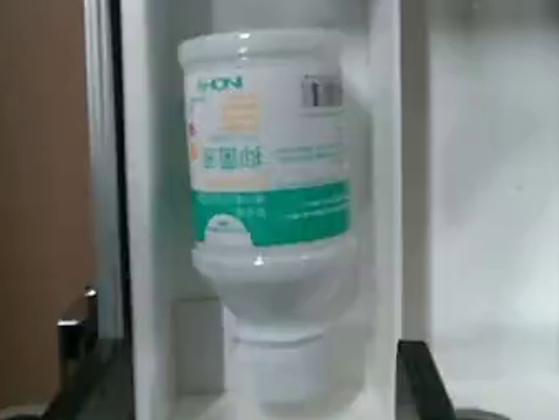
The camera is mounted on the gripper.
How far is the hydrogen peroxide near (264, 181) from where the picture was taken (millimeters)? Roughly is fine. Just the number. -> 160
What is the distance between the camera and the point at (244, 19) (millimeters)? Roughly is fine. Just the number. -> 191
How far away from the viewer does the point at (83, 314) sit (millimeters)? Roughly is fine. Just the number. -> 169
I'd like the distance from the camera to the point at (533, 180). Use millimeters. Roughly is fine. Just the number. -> 208
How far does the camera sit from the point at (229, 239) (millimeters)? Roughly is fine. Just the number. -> 165
